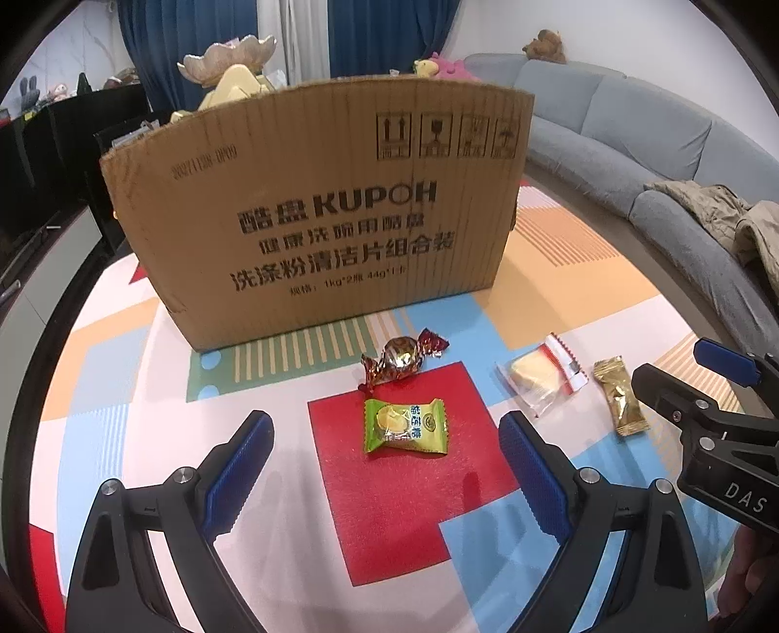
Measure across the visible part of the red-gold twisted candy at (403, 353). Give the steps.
Real size ~ 2.3 cm
Opposite edges: (397, 337), (411, 374)
Apparent size = sqrt((411 - 397)**2 + (374 - 337)**2) = 40 px
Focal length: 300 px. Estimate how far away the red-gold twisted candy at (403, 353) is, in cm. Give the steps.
Depth = focal length * real size / apparent size = 300 * 2.3 / 40 = 17.2 cm
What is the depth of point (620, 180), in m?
0.588
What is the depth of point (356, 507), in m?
0.129
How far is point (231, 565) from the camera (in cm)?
10.3
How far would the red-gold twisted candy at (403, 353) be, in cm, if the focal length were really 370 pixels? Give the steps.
Depth = focal length * real size / apparent size = 370 * 2.3 / 40 = 21.3 cm
